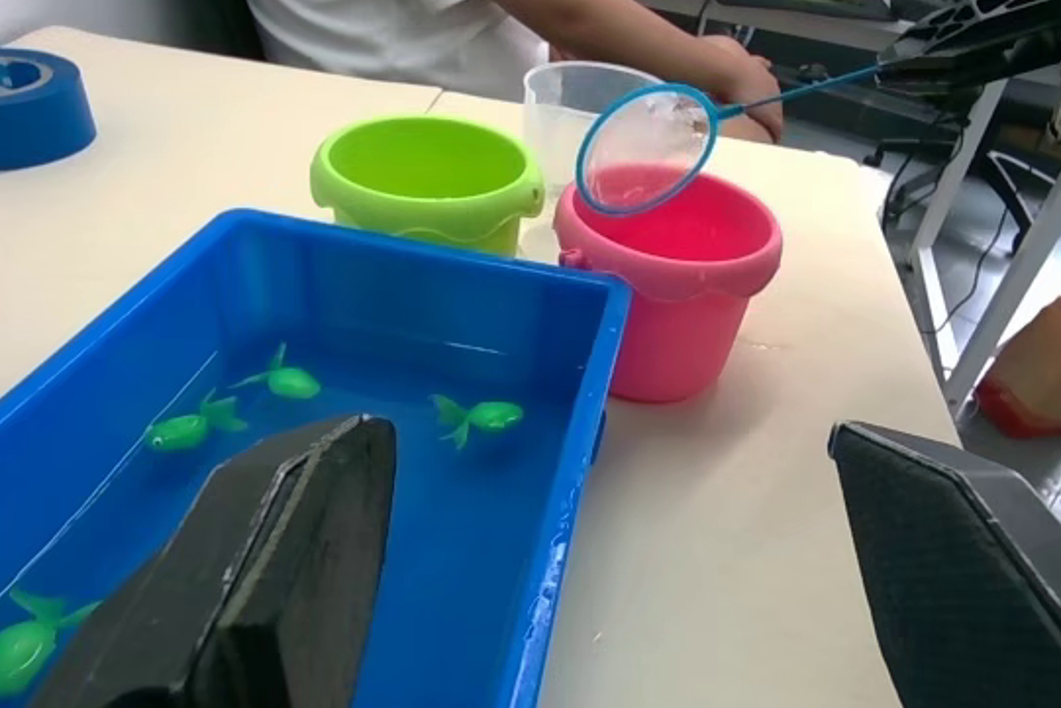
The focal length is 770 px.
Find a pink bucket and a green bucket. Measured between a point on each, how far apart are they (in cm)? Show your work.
Pink bucket: at (685, 342), depth ~ 35.3 cm
Green bucket: at (446, 181), depth ~ 42.8 cm
Difference across the image ~ 15.6 cm
Depth difference = 42.8 - 35.3 = 7.5 cm
Total distance = sqrt(difference across the image**2 + depth difference**2) = sqrt(15.6**2 + 7.5**2) = 17.3 cm
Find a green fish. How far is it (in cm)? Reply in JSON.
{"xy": [14, 656], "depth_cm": 22.0}
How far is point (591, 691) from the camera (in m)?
0.25
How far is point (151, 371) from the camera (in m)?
0.29
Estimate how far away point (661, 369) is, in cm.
36.3
